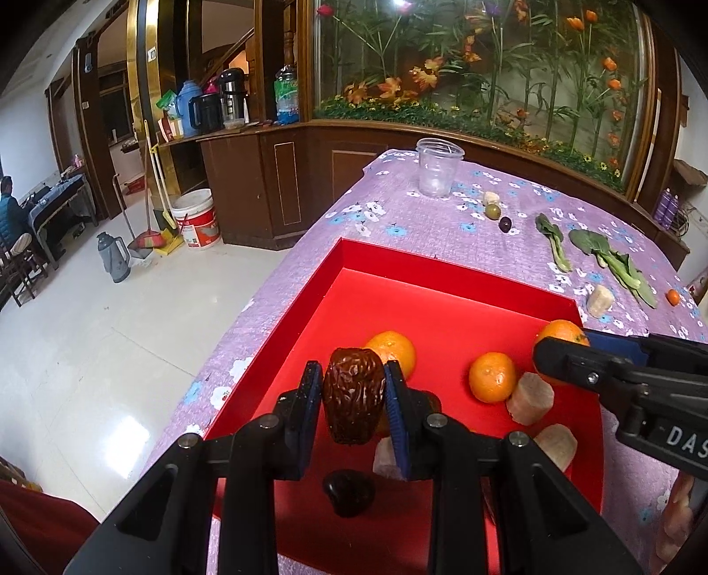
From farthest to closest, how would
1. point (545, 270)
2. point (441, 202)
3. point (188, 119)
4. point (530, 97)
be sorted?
1. point (188, 119)
2. point (530, 97)
3. point (441, 202)
4. point (545, 270)

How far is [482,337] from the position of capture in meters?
0.205

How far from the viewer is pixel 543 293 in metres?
0.201

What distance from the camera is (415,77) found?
0.892 metres

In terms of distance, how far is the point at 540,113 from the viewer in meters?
0.840

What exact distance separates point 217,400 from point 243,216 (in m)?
1.509

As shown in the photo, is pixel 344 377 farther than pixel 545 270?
No

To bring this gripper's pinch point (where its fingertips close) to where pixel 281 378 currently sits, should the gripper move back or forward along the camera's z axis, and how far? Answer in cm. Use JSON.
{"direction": "forward", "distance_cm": 4.7}

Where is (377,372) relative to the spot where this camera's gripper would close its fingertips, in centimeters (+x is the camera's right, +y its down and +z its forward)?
(1.0, -0.4, -2.1)

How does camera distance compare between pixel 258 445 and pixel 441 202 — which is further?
pixel 441 202

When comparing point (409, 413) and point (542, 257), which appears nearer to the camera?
point (409, 413)

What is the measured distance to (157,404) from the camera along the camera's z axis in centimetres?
85.0

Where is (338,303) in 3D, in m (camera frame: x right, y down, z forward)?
(-0.012, 0.004, 0.231)

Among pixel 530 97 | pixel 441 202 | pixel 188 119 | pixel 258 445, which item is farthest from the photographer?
pixel 188 119

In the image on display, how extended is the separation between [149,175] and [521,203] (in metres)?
2.146

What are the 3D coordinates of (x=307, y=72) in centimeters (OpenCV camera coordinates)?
(-21.8, -108.2, 96.1)

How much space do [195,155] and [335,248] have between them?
6.429ft

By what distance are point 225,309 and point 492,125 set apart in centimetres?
157.3

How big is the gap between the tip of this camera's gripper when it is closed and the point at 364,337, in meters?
0.075

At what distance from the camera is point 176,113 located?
3.457 feet

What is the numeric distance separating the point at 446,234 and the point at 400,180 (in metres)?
0.169

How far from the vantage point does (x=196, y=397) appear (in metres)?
0.163

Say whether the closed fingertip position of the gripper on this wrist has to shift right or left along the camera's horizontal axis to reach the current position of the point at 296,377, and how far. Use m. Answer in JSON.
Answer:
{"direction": "left", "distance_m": 0.038}

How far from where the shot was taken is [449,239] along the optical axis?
314 mm

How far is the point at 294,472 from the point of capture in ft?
0.215

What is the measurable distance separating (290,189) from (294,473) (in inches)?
58.57

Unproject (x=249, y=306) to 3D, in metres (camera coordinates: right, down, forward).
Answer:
(-0.093, 0.008, 0.234)
